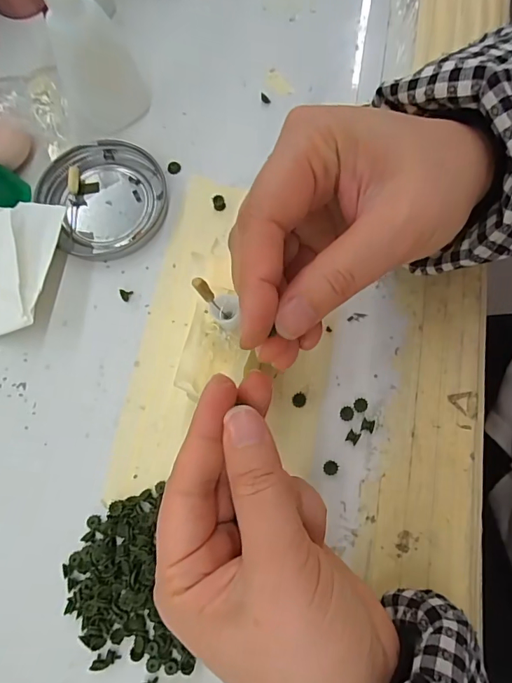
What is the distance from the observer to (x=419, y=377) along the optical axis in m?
0.240

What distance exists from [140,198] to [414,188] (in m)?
0.190

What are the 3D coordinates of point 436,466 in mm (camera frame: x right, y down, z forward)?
(99, 69, 223)

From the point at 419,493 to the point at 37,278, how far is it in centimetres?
24.1

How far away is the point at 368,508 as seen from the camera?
22.1 centimetres

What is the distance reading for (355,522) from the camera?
21.9 centimetres

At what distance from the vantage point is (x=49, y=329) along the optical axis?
272 mm

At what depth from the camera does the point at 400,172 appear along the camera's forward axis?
0.522ft

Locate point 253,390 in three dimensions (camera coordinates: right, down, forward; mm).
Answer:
(0, 21, 174)

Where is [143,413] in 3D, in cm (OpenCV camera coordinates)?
(-6.0, 4.3, 25.1)

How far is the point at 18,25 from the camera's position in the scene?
360 millimetres

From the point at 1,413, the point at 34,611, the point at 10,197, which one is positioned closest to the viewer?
the point at 34,611

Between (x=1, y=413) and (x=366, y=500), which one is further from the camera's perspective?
(x=1, y=413)

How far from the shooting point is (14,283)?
257 mm

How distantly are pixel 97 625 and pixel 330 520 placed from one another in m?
0.125

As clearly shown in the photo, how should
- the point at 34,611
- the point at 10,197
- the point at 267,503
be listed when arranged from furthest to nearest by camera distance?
1. the point at 10,197
2. the point at 34,611
3. the point at 267,503

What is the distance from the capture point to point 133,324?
269 mm

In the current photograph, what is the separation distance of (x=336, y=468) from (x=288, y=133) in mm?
158

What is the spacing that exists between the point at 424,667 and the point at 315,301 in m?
0.127

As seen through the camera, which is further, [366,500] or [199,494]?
[366,500]

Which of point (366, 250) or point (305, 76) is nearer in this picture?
point (366, 250)

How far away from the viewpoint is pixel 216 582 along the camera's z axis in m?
0.148

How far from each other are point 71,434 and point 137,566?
8.1 centimetres
